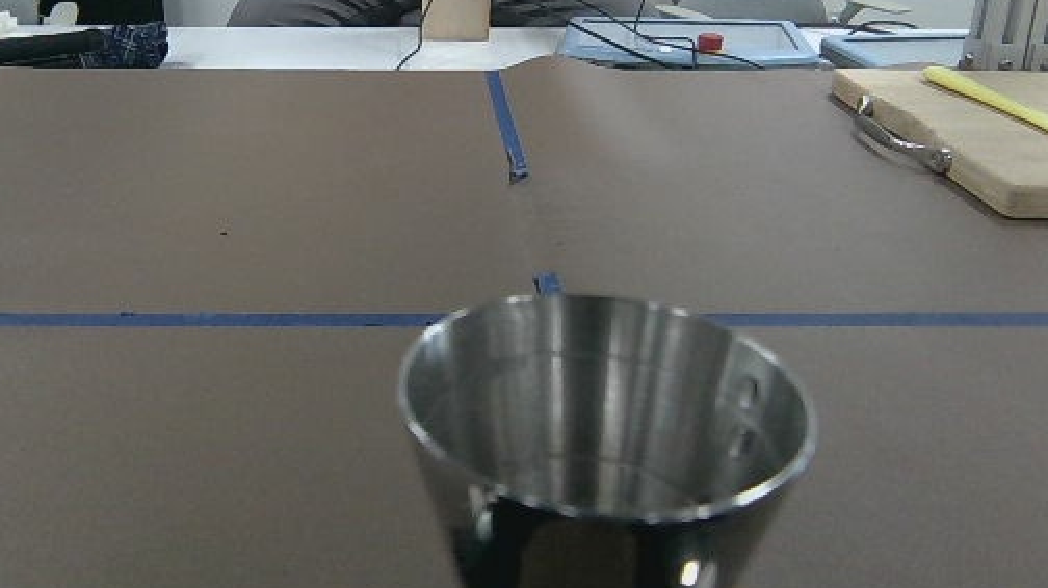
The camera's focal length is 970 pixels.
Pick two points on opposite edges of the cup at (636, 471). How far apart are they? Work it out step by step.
Real size ≈ 4.2 cm
Edge pixels: (421, 471), (801, 471)
Apparent size = 801 − 421 = 380 px
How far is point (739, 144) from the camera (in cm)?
58.0
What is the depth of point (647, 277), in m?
0.408
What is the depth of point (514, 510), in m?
0.102
